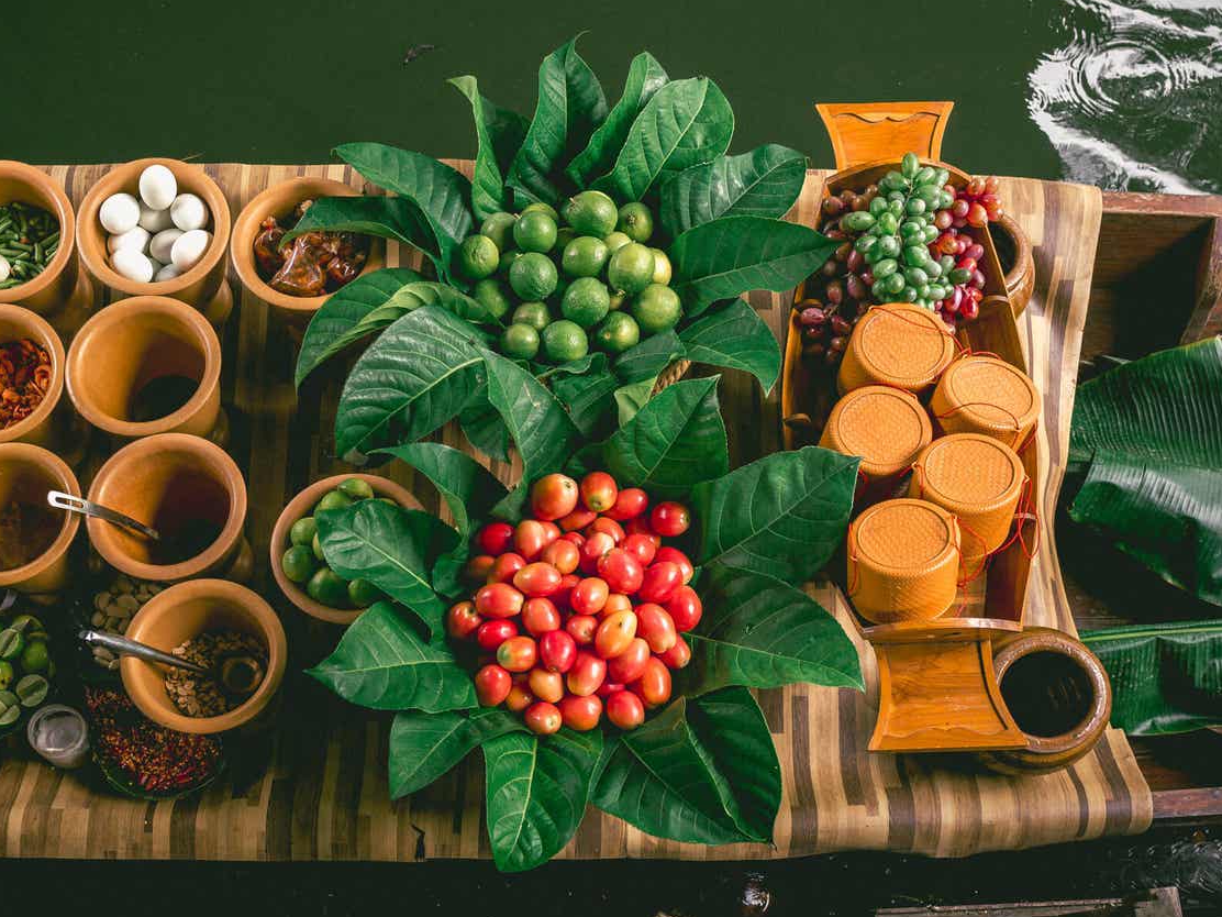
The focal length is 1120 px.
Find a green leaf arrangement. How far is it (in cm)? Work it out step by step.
Position in the image: (558, 168)
Edge pixels: (297, 363), (800, 158)
Size in the image = √((800 − 297)² + (363 − 158)²) = 543 px
Actual size ≈ 47.7 cm
Distance from the camera = focal length × actual size / size in the image = 1120 × 47.7 / 543 = 98.4 cm
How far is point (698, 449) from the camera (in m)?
0.871
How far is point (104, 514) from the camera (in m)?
0.952
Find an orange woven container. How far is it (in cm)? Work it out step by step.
Position in the image: (971, 487)
Edge pixels: (943, 437), (1001, 544)
Size in the image = √((1001 − 943)² + (544 − 437)²) = 122 px
Actual size ≈ 10.7 cm
Distance from the camera = focal length × actual size / size in the image = 1120 × 10.7 / 122 = 98.2 cm
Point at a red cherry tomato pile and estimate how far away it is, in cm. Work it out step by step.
Position in the image: (580, 605)
Edge pixels: (536, 731), (621, 490)
Size in the image = √((621 − 536)² + (731 − 490)²) = 256 px
Actual size ≈ 19.6 cm
Distance from the camera = focal length × actual size / size in the image = 1120 × 19.6 / 256 = 85.8 cm
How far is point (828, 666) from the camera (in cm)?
79.8
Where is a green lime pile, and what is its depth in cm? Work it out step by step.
Position in the image: (570, 277)
Edge pixels: (462, 269), (670, 285)
Size in the image = √((670 − 462)² + (285 − 269)²) = 209 px
Actual size ≈ 18.0 cm
Distance from the camera = focal length × actual size / size in the image = 1120 × 18.0 / 209 = 96.5 cm
